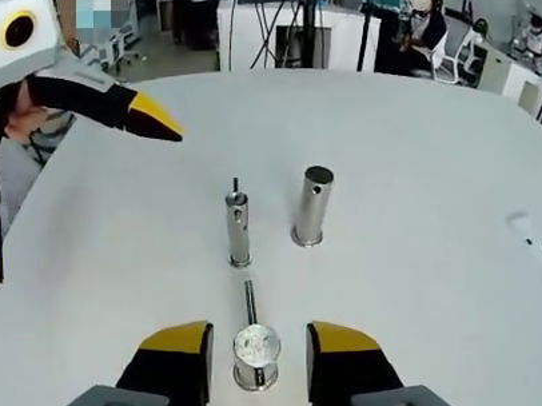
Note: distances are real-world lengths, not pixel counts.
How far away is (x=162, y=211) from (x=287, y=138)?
0.176m

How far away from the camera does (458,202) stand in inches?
10.73

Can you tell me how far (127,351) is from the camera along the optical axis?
0.153m

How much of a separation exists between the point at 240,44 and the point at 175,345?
2110mm

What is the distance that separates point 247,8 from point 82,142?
1805 mm

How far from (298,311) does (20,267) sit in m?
0.254

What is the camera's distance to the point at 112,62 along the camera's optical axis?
193.3 cm

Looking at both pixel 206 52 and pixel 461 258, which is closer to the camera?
pixel 461 258

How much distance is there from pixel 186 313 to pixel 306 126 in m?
0.277

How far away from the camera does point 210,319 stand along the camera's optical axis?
178 millimetres

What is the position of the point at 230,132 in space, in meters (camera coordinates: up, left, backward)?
(0.088, 0.050, -0.345)

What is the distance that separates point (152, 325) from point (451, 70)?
2.733m

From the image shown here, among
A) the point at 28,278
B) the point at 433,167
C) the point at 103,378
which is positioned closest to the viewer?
the point at 103,378

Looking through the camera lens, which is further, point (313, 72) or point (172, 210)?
point (313, 72)

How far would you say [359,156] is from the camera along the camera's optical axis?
1.052 ft

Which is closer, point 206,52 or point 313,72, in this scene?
point 313,72

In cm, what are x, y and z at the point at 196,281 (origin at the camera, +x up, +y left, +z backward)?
(-5.8, 5.4, -19.9)

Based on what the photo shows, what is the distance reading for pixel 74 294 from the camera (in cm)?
17.7

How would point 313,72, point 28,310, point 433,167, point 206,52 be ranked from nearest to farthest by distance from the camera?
point 28,310 → point 433,167 → point 313,72 → point 206,52

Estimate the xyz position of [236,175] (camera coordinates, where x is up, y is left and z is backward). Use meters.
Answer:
(0.028, 0.034, -0.286)

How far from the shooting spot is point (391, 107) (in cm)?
43.3

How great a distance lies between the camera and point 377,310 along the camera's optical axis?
18.6 centimetres

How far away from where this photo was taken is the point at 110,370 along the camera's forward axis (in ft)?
0.462
